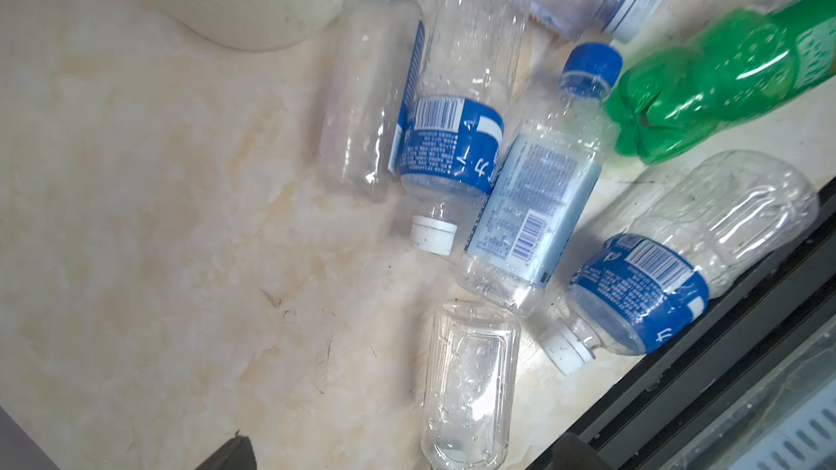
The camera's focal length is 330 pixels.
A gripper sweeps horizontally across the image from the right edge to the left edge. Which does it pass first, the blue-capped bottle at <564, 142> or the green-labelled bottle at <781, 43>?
the green-labelled bottle
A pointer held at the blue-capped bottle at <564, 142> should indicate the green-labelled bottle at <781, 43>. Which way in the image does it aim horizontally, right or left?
right
